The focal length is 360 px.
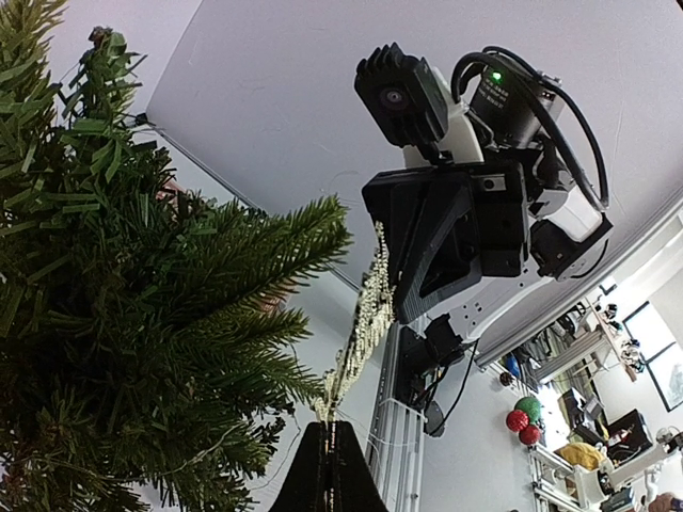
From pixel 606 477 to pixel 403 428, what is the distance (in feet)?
2.667

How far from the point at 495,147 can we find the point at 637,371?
3539 mm

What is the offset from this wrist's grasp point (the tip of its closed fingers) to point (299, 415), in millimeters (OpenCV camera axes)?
(-48, 188, 397)

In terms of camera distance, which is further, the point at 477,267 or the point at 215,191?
the point at 215,191

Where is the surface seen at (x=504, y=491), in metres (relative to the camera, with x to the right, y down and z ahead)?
(0.376, 0.527, 0.610)

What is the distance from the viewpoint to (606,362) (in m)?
3.631

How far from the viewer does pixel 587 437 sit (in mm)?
3014

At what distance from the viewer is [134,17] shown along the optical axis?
0.456 m

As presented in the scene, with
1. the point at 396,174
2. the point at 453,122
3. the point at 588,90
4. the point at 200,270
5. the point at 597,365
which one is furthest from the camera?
the point at 597,365

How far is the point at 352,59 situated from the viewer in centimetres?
60.6

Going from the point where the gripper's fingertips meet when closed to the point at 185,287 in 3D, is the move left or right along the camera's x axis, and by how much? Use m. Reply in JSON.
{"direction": "left", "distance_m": 0.064}

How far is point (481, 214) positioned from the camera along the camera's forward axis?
0.204 m

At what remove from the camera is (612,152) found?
0.568m

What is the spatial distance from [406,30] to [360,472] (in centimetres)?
67.1

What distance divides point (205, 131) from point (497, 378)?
3.264ft

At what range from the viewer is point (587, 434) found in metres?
3.044

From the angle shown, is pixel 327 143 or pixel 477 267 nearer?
pixel 477 267

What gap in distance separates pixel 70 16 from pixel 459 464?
99.2cm

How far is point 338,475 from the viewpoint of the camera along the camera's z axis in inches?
2.66

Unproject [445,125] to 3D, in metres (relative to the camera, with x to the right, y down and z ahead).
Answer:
(0.061, -0.067, 0.181)

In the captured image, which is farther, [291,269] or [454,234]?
[454,234]

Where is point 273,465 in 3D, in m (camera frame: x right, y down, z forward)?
(-0.075, 0.278, 0.408)

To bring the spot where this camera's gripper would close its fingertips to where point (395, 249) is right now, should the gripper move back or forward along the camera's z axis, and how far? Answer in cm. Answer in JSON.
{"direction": "forward", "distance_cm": 8.9}

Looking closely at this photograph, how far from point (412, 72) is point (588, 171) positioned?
0.657 metres

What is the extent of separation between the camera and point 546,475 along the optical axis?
73.3 centimetres

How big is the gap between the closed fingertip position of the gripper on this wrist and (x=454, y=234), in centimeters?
14.2

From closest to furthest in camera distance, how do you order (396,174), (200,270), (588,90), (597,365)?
(200,270) → (396,174) → (588,90) → (597,365)
